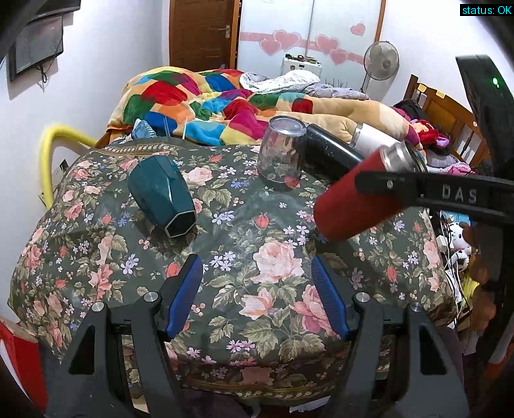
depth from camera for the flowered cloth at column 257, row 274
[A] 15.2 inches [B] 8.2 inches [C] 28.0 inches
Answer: B
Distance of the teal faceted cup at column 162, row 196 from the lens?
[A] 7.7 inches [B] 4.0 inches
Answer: A
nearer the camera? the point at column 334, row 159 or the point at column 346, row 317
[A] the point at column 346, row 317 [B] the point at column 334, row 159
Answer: A
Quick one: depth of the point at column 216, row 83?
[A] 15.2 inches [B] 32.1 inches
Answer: B
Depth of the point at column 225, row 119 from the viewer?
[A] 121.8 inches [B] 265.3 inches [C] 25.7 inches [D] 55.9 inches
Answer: C
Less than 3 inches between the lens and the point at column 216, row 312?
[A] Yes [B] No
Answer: B
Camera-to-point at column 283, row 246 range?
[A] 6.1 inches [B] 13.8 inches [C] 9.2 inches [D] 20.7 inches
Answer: C
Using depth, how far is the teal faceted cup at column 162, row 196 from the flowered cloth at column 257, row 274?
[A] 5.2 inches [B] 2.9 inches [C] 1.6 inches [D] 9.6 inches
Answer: A
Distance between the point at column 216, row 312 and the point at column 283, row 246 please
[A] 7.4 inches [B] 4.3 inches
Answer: B
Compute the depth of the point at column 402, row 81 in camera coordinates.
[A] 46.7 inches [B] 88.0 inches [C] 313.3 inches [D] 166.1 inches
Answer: A
